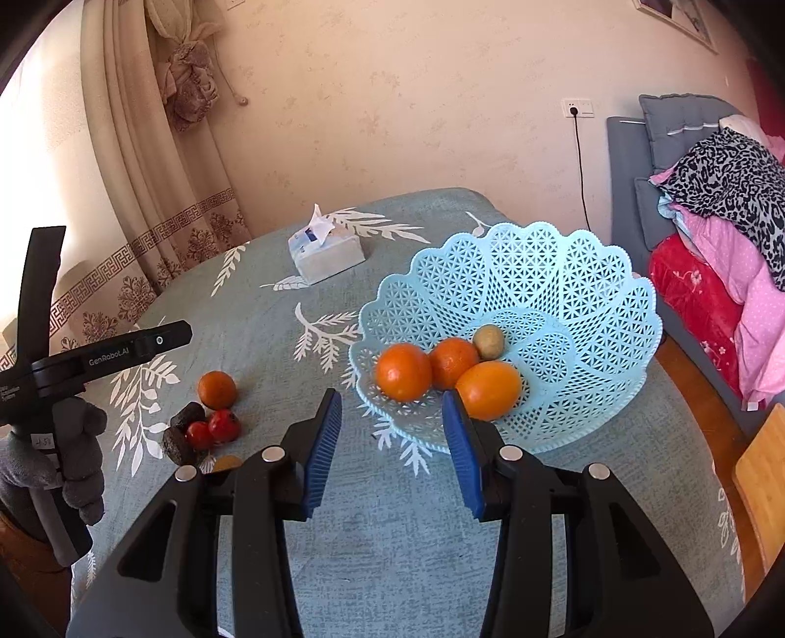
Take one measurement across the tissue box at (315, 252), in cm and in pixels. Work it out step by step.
Actual size ≈ 9.1 cm
Edges: (294, 262), (355, 235)
Size in the image = √((355 - 294)² + (262 - 235)²) = 67 px
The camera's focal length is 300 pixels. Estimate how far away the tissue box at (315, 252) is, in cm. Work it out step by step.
Depth = focal length · actual size / size in the image = 300 · 9.1 / 67 = 40.7 cm
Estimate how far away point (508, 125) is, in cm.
96.3
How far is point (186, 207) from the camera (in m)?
0.745
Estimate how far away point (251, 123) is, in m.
0.925
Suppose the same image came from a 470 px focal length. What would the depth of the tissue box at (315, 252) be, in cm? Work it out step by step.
Depth = focal length · actual size / size in the image = 470 · 9.1 / 67 = 63.8 cm
